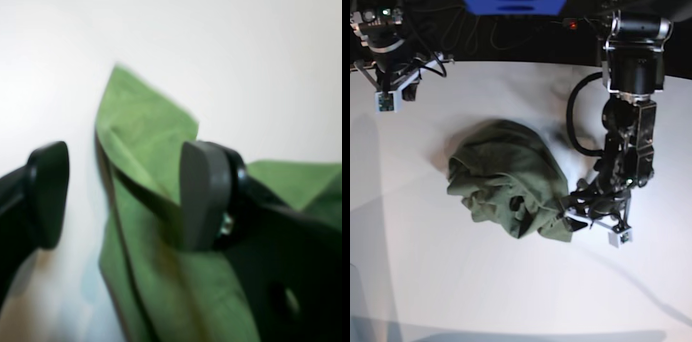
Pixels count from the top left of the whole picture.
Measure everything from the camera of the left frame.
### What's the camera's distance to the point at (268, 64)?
296 mm.

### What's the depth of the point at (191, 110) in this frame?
228 mm.

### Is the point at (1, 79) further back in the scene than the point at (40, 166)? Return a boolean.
True

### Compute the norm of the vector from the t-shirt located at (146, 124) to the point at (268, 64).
183 mm.

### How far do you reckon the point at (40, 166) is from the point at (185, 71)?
181 mm.

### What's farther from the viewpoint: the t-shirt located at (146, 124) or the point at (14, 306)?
The t-shirt located at (146, 124).

